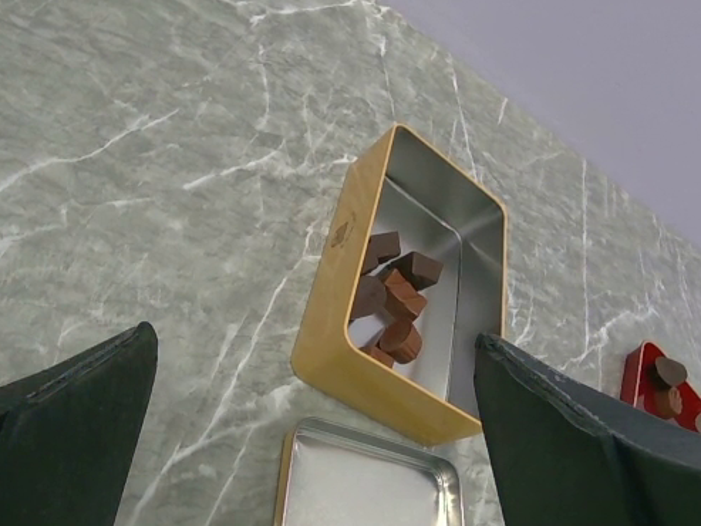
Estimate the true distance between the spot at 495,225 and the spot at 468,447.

7 inches.

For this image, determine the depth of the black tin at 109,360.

I can't answer that: there isn't a black tin in the photo.

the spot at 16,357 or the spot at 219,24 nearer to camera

The spot at 16,357.

